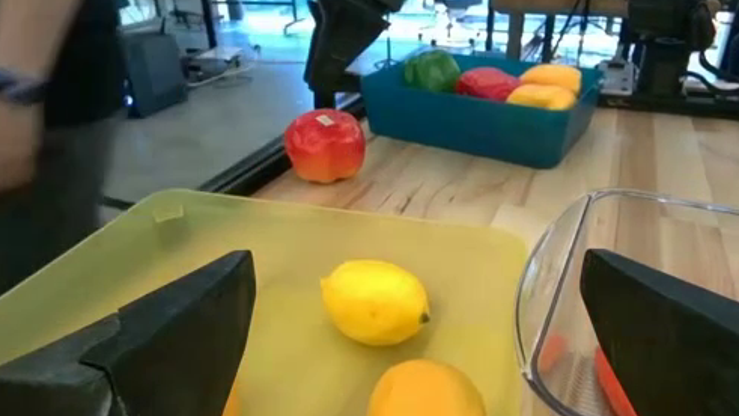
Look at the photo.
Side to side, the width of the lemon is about 0.060 m.
